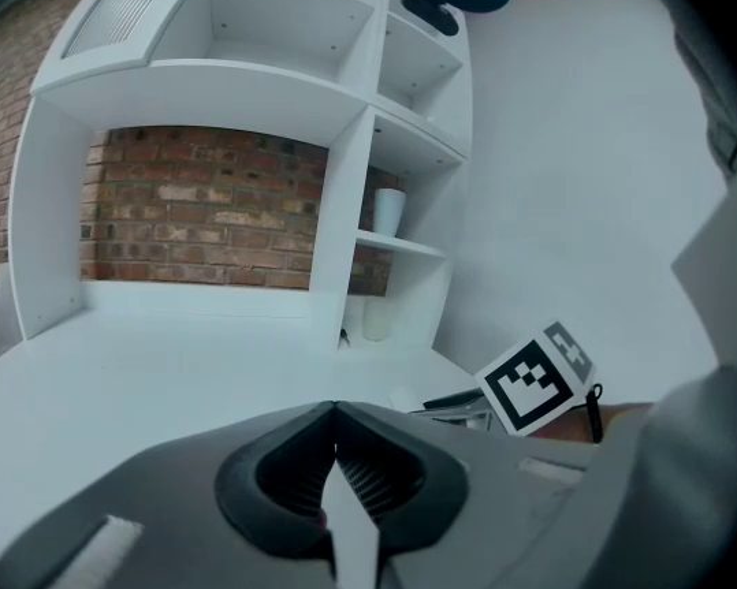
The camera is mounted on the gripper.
Between point (497, 144) and point (164, 384), the lens is nearest to point (164, 384).
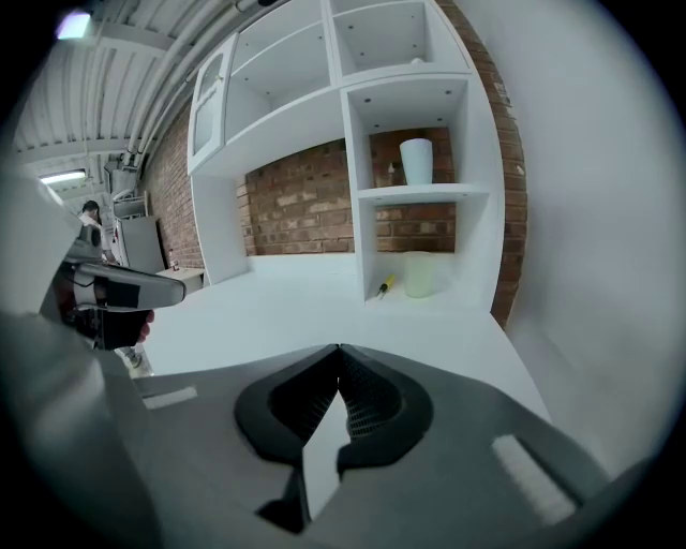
Between point (342, 401) and point (331, 157), the lens is nearest to point (342, 401).
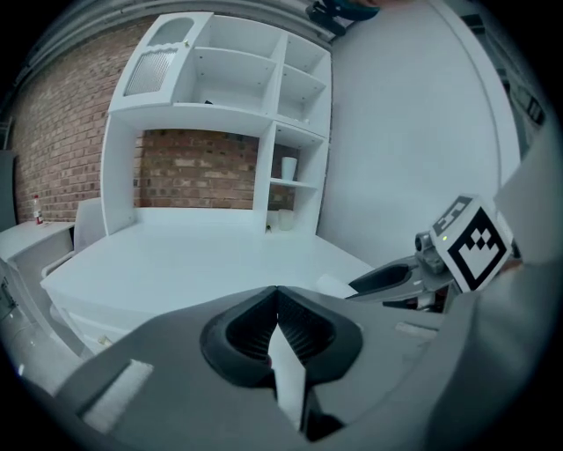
Between point (237, 174) and point (237, 308), the lens is nearest to point (237, 308).
